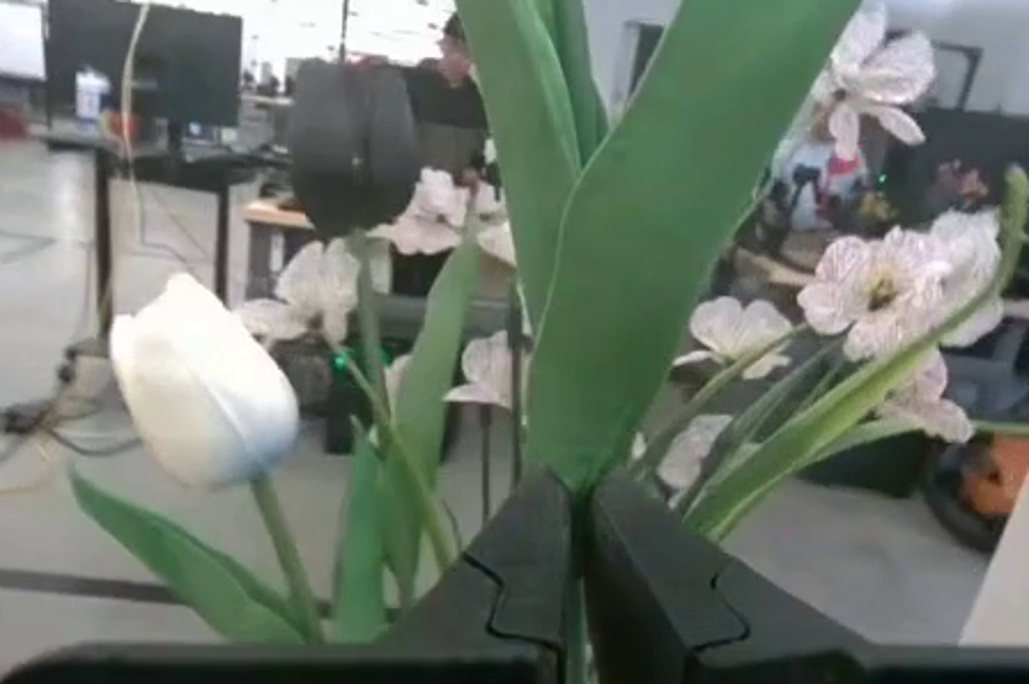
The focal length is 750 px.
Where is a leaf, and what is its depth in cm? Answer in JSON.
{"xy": [770, 1], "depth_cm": 8.9}
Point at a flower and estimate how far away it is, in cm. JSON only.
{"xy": [205, 384], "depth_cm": 15.7}
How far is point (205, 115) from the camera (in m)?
2.758
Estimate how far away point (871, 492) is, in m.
3.188
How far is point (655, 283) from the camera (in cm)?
10.1
